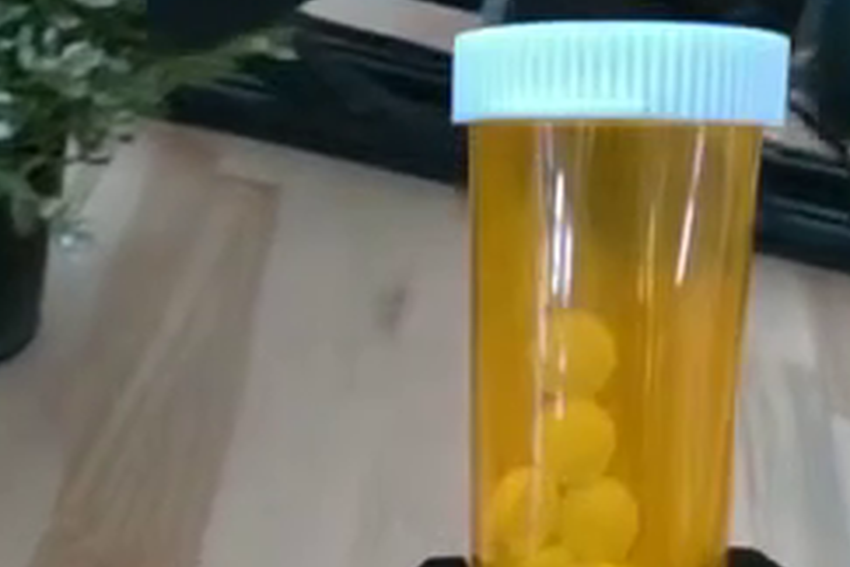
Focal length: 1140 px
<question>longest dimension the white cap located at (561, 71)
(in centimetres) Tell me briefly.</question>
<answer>The longest side of the white cap located at (561, 71) is approximately 2.6 centimetres.</answer>
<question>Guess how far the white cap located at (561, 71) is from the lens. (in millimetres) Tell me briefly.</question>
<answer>Measured from the camera, the white cap located at (561, 71) is 82 millimetres away.</answer>
